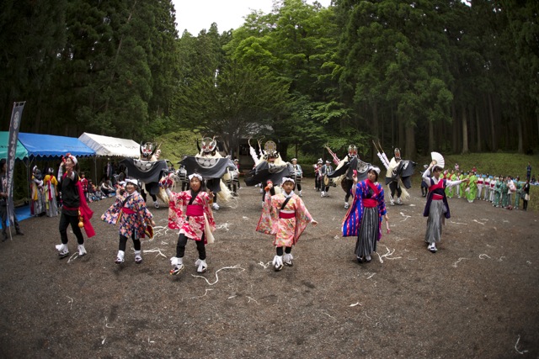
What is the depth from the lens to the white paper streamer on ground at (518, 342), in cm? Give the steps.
Edge pixels: (518, 335), (527, 352)
True size across the view ≈ 22.0 cm
Size in the image = √((527 - 518)² + (352 - 335)²) = 19 px
Focal length ≈ 380 px
Distance = focal length × true size / size in the image = 380 × 22.0 / 19 = 440.0 cm
